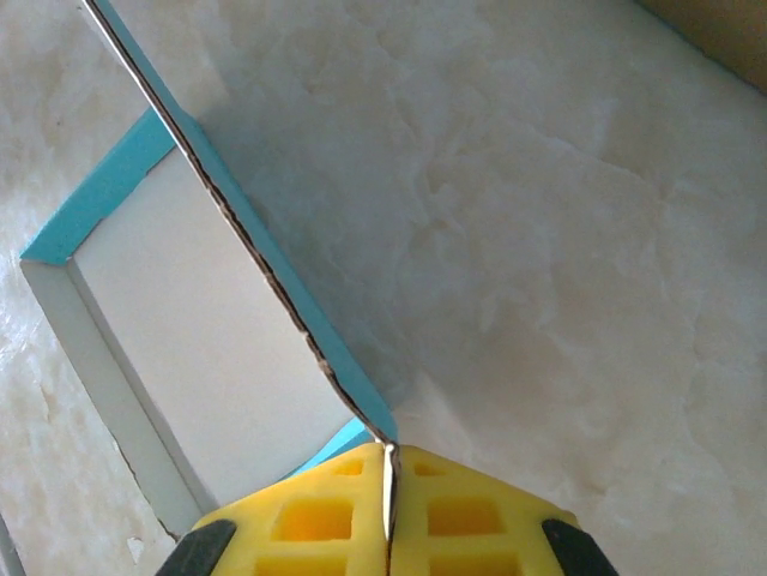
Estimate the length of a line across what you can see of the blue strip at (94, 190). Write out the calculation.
Physical span ≈ 2.4 cm
Endpoints: (84, 181), (114, 208)
Span in pixels = √((114 - 84)² + (208 - 181)²) = 40 px
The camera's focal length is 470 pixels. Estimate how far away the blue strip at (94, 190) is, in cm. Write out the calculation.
Distance from the camera = focal length · physical span / span in pixels = 470 · 2.4 / 40 = 28.2 cm
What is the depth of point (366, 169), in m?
0.237
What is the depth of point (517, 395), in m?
0.214
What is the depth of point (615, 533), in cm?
20.1
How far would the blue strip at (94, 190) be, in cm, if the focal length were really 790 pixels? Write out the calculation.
Distance from the camera = focal length · physical span / span in pixels = 790 · 2.4 / 40 = 47.4 cm
